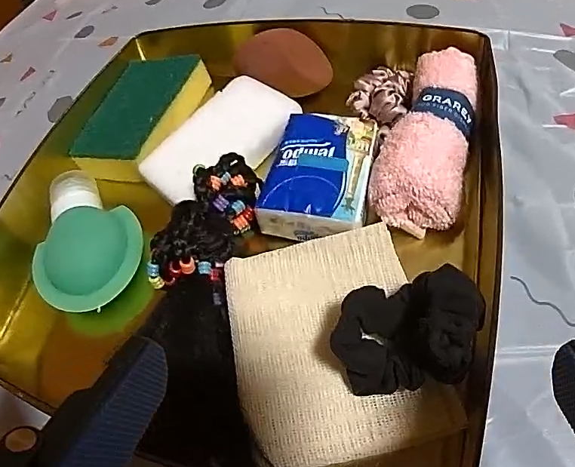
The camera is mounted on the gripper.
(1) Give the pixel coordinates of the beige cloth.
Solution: <309, 340>
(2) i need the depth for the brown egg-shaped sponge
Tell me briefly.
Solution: Estimated at 29.3 centimetres.
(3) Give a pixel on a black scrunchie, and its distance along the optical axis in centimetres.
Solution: <412, 330>, 17.1 centimetres
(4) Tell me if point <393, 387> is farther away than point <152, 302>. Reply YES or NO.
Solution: NO.
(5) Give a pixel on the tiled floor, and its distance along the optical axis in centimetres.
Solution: I don't see any tiled floor in this image.
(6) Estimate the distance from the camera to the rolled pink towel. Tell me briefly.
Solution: About 21.9 centimetres.
